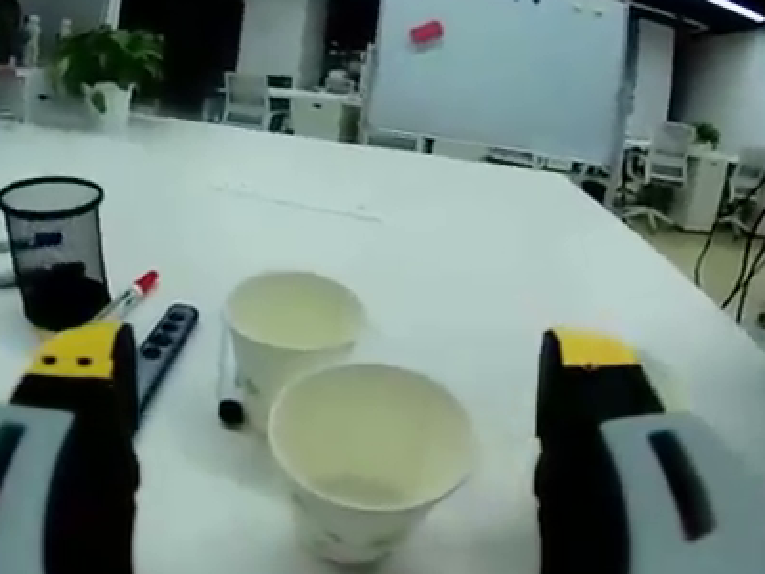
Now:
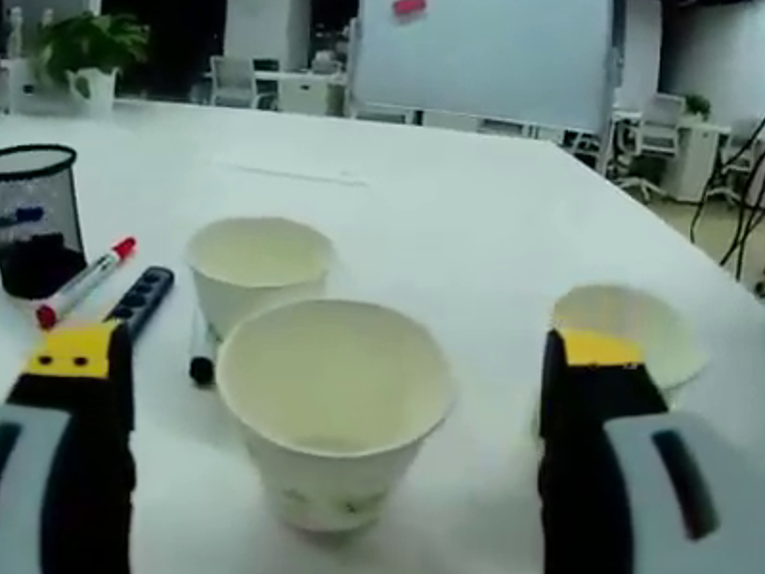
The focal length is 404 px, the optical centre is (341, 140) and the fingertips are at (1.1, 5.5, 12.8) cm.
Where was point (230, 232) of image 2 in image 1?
[263, 287]
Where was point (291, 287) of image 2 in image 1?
[325, 351]
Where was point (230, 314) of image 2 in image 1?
[267, 371]
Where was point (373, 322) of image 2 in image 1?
[403, 386]
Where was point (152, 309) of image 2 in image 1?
[178, 348]
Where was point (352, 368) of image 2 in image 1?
[380, 425]
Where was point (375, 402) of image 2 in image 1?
[402, 459]
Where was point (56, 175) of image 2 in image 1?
[84, 215]
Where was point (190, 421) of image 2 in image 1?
[222, 461]
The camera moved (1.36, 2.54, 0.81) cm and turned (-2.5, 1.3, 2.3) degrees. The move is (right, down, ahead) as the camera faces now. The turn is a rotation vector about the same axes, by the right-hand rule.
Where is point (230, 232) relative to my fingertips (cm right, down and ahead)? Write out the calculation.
In image 1: (263, 287)
Lens distortion: too large to triangulate
Depth by eye ~ 20.7 cm
Right of the camera ~ -6.0 cm
Down from the camera ~ 4.9 cm
Offset = (right, down, depth) - fingertips = (-6.0, 4.9, 20.7) - (1.1, 5.5, 12.8) = (-7.1, -0.6, 7.9) cm
Between the fingers? no
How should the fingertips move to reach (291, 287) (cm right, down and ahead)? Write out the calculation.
In image 1: (325, 351)
Lens distortion: too large to triangulate
Depth by eye ~ 15.2 cm
Right of the camera ~ -2.0 cm
Down from the camera ~ 5.9 cm
Offset = (right, down, depth) - fingertips = (-2.0, 5.9, 15.2) - (1.1, 5.5, 12.8) = (-3.1, 0.4, 2.4) cm
Between the fingers? no
